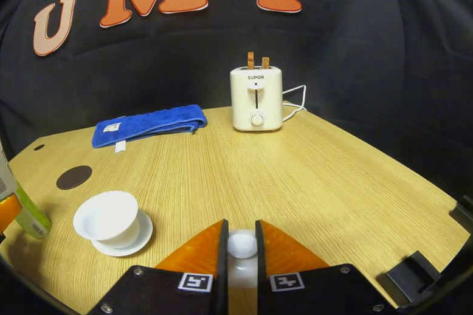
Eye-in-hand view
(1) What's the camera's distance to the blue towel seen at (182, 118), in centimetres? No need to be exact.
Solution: 52 centimetres
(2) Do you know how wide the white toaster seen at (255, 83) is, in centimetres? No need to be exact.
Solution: 12 centimetres
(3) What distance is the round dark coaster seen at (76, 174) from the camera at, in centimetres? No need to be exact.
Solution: 30 centimetres
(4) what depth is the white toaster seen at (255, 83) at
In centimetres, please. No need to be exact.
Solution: 42 centimetres
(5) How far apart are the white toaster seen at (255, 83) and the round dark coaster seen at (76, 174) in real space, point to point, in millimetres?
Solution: 458 millimetres
